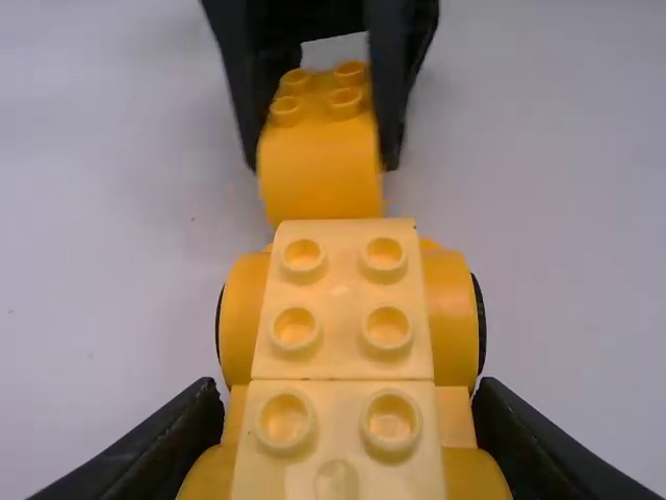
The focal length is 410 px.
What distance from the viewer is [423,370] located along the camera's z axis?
7.2 cm

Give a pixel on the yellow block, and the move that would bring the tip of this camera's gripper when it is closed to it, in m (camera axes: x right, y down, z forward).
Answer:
(319, 188), offset (-0.006, -0.052, 0.015)

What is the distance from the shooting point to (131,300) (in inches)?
5.04

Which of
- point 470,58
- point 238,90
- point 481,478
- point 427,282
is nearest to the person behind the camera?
point 481,478

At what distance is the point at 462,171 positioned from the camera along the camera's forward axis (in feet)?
0.508

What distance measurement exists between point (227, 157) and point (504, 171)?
111 mm

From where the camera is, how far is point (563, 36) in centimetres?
21.4

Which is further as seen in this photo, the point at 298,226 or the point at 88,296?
the point at 88,296

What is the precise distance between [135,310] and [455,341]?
9.7cm

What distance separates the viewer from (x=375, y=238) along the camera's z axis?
3.45 inches

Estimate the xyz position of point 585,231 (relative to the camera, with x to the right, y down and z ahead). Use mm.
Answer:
(80, -7, 133)

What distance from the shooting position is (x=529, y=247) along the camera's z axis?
13.1 centimetres

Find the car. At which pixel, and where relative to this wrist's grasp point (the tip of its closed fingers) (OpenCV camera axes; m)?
(341, 314), offset (-0.001, -0.023, -0.017)

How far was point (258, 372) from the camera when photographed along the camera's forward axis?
7.1cm

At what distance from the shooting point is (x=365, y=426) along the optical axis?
2.46 inches

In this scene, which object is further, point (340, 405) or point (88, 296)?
point (88, 296)

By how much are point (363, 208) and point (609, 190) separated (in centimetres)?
9.6

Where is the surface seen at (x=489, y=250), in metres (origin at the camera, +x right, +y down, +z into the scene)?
(0.048, -0.001, 0.131)

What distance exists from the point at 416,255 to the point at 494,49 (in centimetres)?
17.5
